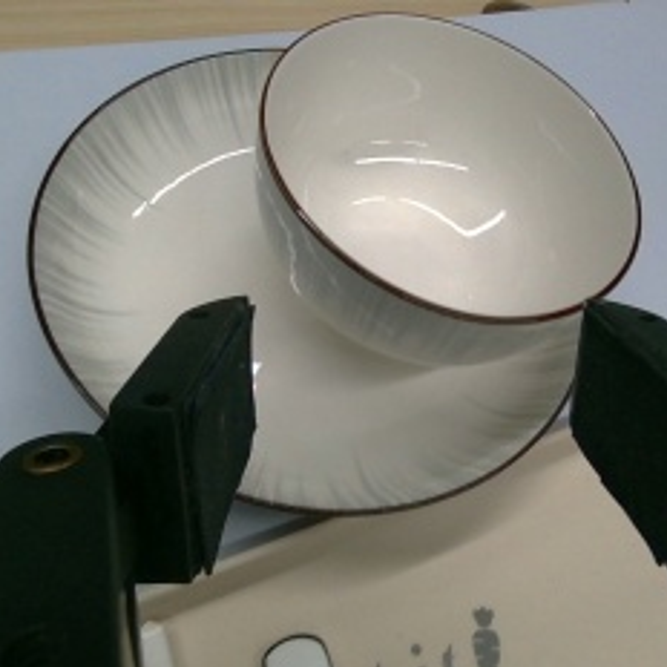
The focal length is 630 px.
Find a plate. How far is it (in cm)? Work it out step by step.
Position in the image: (383, 432)
Edge pixels: (79, 126), (460, 489)
Size in pixels = √((460 - 79)² + (489 - 126)²) = 526 px
True size ≈ 16.7 cm
Depth = focal length · true size / size in pixels = 630 · 16.7 / 526 = 20.0 cm
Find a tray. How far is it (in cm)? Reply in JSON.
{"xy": [516, 564], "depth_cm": 19.5}
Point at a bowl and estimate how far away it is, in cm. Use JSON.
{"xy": [447, 185], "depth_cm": 22.9}
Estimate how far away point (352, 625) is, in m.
0.175
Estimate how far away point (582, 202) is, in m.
0.199
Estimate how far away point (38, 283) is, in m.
0.174
